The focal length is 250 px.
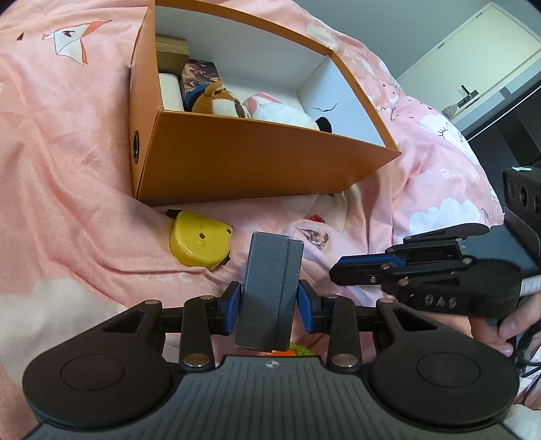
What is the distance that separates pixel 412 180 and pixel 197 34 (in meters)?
0.383

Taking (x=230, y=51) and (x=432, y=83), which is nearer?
(x=230, y=51)

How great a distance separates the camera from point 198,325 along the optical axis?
0.080 metres

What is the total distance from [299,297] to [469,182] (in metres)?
0.401

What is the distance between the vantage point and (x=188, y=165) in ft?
0.569

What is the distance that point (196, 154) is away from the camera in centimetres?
16.3

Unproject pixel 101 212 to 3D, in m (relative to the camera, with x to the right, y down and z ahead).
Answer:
(-0.130, -0.010, 0.163)

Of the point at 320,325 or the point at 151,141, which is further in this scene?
the point at 151,141

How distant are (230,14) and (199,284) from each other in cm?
31.4

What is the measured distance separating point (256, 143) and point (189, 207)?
0.095 m

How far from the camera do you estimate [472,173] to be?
348 mm

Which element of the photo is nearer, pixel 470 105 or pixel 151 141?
pixel 151 141

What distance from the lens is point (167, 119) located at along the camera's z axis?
122mm

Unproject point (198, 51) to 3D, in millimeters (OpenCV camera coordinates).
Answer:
(-99, -238, 275)

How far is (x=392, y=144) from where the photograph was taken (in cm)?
30.1

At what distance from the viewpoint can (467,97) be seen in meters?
1.505

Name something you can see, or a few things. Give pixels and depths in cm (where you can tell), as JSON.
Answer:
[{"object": "yellow tape measure", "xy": [200, 240], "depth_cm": 20.5}, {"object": "orange box", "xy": [257, 162], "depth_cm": 20.6}, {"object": "white plush", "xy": [284, 113], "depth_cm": 25.3}, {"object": "orange knitted toy", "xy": [287, 352]}, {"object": "dark grey box", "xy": [271, 291], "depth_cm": 14.2}, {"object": "brown plush dog", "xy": [220, 102], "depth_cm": 21.9}]

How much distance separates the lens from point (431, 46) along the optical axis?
5.607ft
